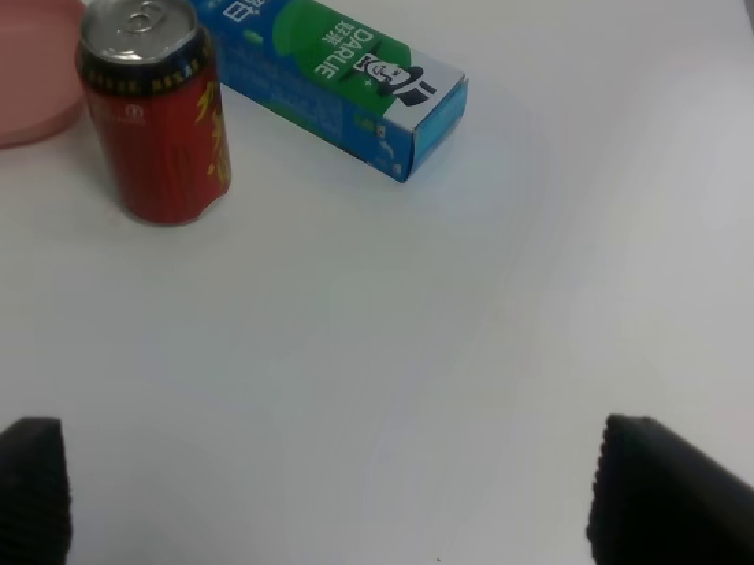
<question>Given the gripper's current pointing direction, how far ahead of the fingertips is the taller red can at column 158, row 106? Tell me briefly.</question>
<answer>Around 29.2cm to go.</answer>
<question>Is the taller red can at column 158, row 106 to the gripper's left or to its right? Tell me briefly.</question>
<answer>The taller red can at column 158, row 106? left.</answer>
